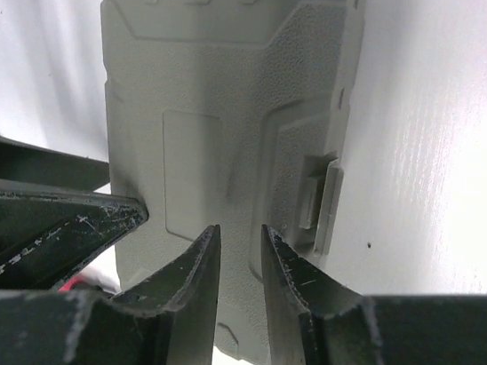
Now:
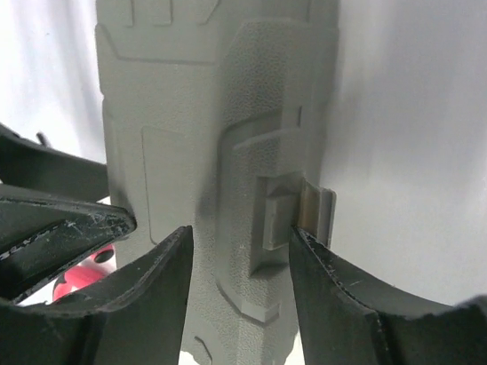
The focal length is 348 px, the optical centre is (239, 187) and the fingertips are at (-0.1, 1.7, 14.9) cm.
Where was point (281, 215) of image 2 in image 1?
[318, 193]
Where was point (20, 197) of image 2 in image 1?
[30, 192]
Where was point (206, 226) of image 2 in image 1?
[241, 209]
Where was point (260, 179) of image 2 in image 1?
[307, 159]
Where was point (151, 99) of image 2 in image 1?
[179, 82]
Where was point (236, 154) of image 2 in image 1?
[283, 135]
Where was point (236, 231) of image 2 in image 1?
[277, 212]
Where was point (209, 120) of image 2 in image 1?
[252, 101]
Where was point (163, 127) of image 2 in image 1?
[192, 111]
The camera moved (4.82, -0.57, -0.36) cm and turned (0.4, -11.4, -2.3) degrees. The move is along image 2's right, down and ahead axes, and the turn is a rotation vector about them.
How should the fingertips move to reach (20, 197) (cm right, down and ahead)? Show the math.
Match in image 1: (30, 192)
Lens distortion: small
Corrected for the turn = (30, 192) rotated by (-0.4, 11.4, 2.3) degrees = (115, 188)
Disparity in x = 115 − 20 = 95 px
Pixels from centre = 115 − 239 = -124 px
Depth = (focal length × move right − pixels from centre × move ahead) ÷ disparity = (348 × 4.82 − (-124) × (-0.36)) ÷ 95 = (1677.36 − 44.64) ÷ 95 = 1632.72 ÷ 95 = 17.2 cm
Right of the camera = (x − centre x) × depth ÷ focal length = (20 − 239) × 17.2 ÷ 348 = -10.8 cm
Down from the camera = (y − centre y) × depth ÷ focal length = (197 − 187) × 17.2 ÷ 348 = 0.5 cm
Offset = (right, down, depth) − fingertips = (-10.8, 0.5, 17.2) − (-0.1, 1.7, 14.9) = (-10.7, -1.2, 2.3) cm
Between the fingers? no
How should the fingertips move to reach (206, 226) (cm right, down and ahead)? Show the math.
Match in image 1: (241, 209)
Lens distortion: small
Corrected for the turn = (241, 209) rotated by (-0.4, 11.4, 2.3) degrees = (310, 213)
Disparity in x = 310 − 206 = 104 px
Pixels from centre = 310 − 239 = 71 px
Depth = (focal length × move right − pixels from centre × move ahead) ÷ disparity = (348 × 4.82 − 71 × (-0.36)) ÷ 104 = (1677.36 − (-25.56)) ÷ 104 = 1702.92 ÷ 104 = 16.4 cm
Right of the camera = (x − centre x) × depth ÷ focal length = (206 − 239) × 16.4 ÷ 348 = -1.6 cm
Down from the camera = (y − centre y) × depth ÷ focal length = (226 − 187) × 16.4 ÷ 348 = 1.8 cm
Offset = (right, down, depth) − fingertips = (-1.6, 1.8, 16.4) − (-0.1, 1.7, 14.9) = (-1.5, 0.1, 1.5) cm
Between the fingers? maybe
